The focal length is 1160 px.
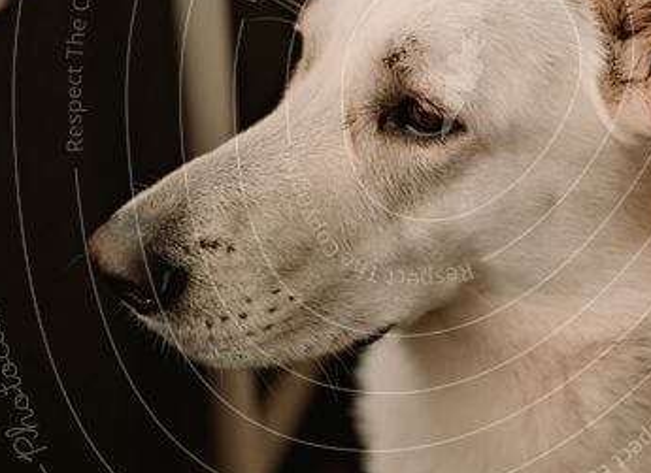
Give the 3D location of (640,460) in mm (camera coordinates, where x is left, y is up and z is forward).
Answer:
(-187, -134, 687)

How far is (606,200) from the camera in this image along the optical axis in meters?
0.62

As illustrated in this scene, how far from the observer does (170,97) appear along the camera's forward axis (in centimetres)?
85

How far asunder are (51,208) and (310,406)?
402mm

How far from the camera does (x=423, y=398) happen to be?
755 mm

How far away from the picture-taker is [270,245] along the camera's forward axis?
2.00 feet

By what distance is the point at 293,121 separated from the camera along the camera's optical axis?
641mm

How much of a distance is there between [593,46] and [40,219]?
366 millimetres

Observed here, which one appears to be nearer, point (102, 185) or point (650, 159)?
point (650, 159)

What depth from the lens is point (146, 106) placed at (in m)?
0.83

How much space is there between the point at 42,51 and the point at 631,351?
40 centimetres

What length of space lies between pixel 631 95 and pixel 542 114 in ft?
0.16

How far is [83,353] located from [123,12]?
232 millimetres

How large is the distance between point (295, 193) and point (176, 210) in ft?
0.20

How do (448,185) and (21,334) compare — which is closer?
(448,185)

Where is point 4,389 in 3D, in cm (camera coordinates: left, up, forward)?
(20, -9, 75)

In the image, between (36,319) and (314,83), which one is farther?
(36,319)

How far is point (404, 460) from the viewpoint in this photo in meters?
0.77

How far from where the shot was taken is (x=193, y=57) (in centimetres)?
84

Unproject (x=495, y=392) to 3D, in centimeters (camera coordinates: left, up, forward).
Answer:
(-10, -10, 72)

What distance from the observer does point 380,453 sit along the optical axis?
796mm
